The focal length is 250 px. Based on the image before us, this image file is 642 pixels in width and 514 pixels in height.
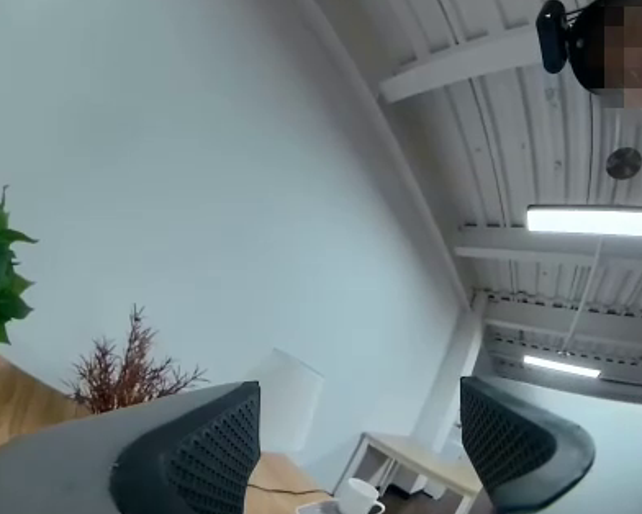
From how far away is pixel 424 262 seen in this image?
1.945m

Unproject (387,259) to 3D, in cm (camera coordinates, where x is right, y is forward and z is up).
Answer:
(45.4, 165.3, -1.8)

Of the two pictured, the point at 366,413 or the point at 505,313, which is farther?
the point at 505,313

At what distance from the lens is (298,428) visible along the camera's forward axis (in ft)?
1.609

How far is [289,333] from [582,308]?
257.2 centimetres

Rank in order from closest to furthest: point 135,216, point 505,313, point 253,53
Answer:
point 135,216
point 253,53
point 505,313

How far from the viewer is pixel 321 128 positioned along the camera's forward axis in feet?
4.321

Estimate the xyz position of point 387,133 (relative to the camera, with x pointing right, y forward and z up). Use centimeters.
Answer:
(43.2, 151.2, 83.8)

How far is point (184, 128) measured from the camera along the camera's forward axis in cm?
93.4

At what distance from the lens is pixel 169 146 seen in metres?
0.910

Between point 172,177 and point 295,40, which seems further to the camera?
point 295,40

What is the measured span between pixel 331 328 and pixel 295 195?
29.65 inches

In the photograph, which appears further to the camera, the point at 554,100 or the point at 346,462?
the point at 346,462

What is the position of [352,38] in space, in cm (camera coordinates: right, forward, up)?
(15.6, 118.9, 132.7)

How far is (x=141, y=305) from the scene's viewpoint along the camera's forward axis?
2.888 feet

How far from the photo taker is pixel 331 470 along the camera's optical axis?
1337mm

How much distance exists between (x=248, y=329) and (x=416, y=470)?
3.989 ft

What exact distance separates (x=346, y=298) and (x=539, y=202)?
1690 millimetres

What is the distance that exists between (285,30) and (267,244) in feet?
4.100

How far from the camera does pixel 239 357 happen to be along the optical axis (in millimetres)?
1085

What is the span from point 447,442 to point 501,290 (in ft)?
5.859

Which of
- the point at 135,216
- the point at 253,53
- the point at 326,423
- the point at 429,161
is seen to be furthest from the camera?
the point at 429,161

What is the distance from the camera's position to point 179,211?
95.3 cm
